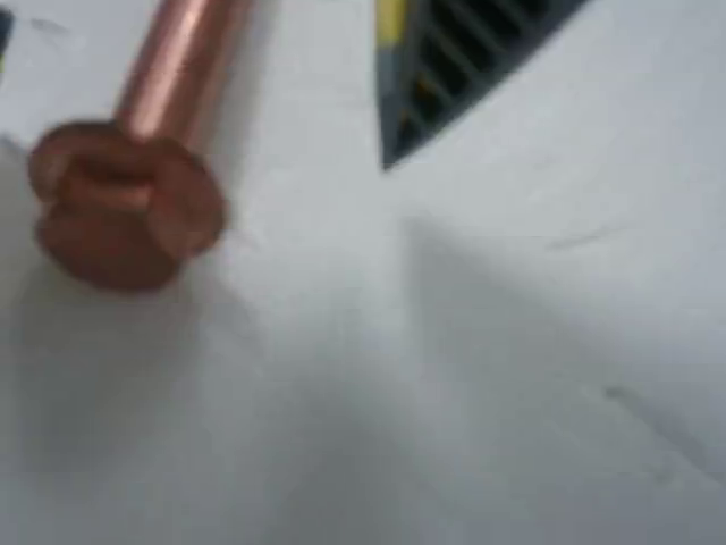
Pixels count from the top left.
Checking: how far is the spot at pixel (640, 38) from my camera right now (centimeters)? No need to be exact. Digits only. 10
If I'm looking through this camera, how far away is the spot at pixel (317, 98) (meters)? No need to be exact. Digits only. 0.11
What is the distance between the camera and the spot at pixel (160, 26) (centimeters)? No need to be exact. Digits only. 10
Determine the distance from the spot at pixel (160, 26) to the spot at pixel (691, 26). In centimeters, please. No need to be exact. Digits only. 10
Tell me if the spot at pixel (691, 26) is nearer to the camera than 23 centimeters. Yes
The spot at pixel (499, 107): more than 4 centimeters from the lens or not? Yes
